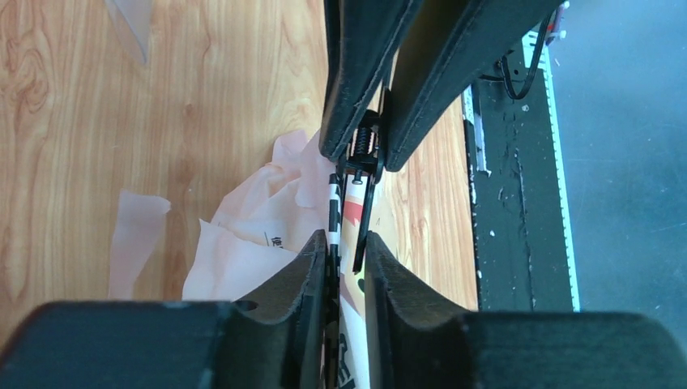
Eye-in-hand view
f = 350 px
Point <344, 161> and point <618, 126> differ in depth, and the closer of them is point <344, 161>.
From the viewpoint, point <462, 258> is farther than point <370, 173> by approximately 22 centimeters.
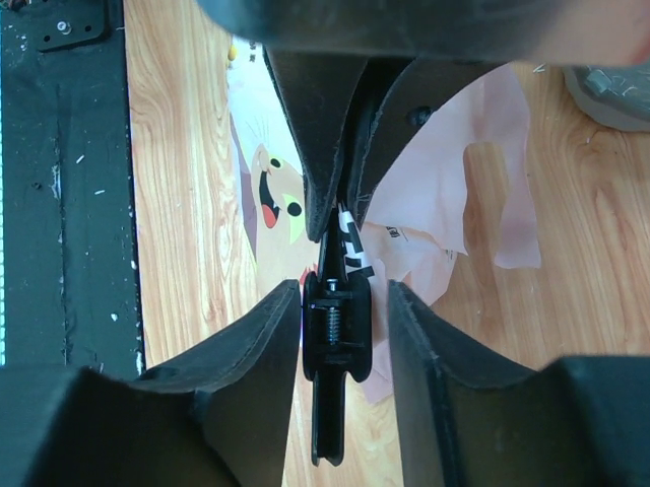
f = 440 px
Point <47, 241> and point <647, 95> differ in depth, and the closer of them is point <647, 95>.
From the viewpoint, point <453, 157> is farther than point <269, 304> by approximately 9 centimeters.
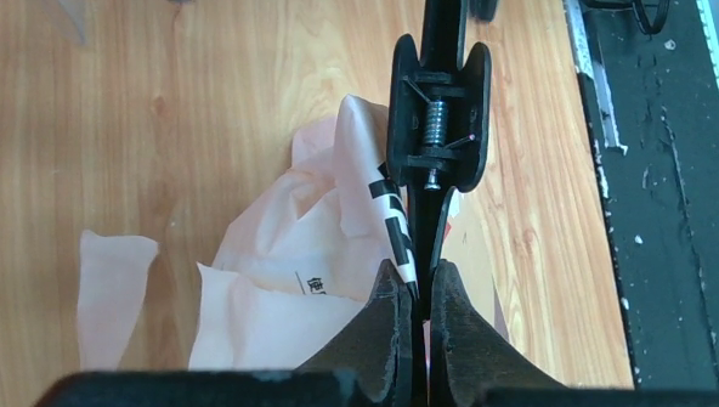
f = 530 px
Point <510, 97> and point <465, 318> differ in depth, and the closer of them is point <465, 318>.
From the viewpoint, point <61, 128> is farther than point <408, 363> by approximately 20 centimeters.
